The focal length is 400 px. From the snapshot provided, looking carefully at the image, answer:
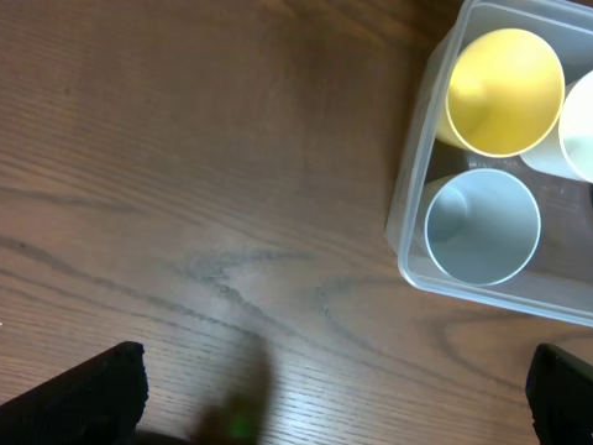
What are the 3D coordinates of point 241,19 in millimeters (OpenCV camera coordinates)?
(-42, -157, 315)

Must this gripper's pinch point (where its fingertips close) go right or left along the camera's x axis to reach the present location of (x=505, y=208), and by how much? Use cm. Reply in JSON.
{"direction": "right", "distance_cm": 14.0}

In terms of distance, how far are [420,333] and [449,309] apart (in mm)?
33

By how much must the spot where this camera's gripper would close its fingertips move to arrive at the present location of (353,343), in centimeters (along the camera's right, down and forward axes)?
(4.3, 7.2, 25.4)

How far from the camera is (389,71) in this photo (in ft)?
1.043

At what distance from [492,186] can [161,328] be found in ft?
0.936

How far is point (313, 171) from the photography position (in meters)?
0.330

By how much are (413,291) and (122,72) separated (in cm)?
29.4

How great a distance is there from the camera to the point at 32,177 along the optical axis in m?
0.332

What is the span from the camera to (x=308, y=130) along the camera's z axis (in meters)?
0.325

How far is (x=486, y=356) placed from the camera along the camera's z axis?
1.148 ft

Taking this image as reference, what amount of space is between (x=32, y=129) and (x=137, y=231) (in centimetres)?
11.0

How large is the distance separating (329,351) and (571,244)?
23.4 cm

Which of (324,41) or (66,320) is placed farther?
(66,320)

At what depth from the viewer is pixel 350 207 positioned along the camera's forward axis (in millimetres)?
333

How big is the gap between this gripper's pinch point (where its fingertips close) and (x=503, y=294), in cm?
19.8

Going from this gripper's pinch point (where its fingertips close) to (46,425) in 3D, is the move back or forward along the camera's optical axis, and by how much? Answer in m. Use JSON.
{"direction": "back", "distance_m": 0.023}

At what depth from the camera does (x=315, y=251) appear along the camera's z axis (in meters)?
0.338

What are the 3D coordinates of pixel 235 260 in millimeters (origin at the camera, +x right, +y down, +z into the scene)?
(-50, 31, 340)

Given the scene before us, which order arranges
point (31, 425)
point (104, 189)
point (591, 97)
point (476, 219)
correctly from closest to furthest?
point (31, 425)
point (591, 97)
point (476, 219)
point (104, 189)

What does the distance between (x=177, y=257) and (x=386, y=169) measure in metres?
0.187

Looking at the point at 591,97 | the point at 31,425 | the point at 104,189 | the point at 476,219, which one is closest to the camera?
the point at 31,425

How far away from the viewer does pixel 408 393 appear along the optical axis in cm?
35.5

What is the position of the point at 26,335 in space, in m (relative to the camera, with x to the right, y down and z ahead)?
(-0.222, 0.094, 0.350)

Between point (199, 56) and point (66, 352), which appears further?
point (66, 352)

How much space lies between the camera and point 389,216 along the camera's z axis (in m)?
0.323

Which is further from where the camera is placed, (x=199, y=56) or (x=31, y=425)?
(x=199, y=56)
